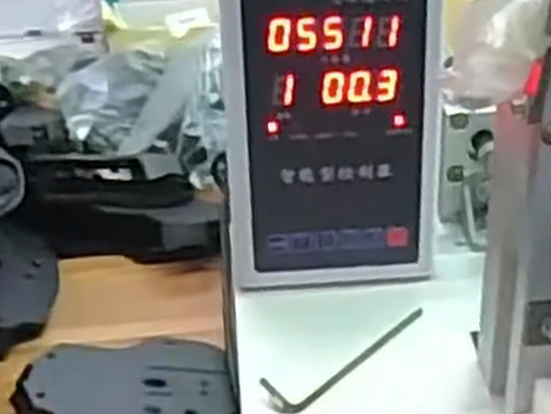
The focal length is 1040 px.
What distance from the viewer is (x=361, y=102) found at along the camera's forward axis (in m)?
0.52

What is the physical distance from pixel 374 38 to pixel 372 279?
0.464 feet

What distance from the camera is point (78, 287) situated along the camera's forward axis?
2.028 ft

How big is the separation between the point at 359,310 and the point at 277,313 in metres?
0.04

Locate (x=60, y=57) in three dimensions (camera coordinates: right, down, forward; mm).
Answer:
(-190, -132, 935)

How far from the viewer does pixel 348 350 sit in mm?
512

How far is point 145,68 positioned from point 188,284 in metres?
0.24

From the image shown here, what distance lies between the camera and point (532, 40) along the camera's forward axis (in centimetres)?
34.6

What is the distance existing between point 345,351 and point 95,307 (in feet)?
0.56

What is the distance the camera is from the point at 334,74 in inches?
20.04

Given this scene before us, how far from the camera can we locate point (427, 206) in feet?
1.79

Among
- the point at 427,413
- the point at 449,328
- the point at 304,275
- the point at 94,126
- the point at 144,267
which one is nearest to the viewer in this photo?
the point at 427,413

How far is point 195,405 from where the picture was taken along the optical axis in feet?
1.66

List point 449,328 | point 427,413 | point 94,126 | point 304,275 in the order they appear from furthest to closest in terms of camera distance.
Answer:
point 94,126
point 304,275
point 449,328
point 427,413

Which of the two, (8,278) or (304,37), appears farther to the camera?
(8,278)

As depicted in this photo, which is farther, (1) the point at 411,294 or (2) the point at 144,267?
(2) the point at 144,267

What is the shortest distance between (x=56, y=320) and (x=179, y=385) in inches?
4.27

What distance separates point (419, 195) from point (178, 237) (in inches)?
6.09

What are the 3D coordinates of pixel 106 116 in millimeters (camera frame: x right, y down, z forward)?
(-123, -66, 766)

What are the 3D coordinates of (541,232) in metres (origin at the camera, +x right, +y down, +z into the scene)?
(0.103, 0.010, 0.400)

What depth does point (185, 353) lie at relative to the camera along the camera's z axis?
1.767ft

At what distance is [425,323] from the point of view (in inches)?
20.74
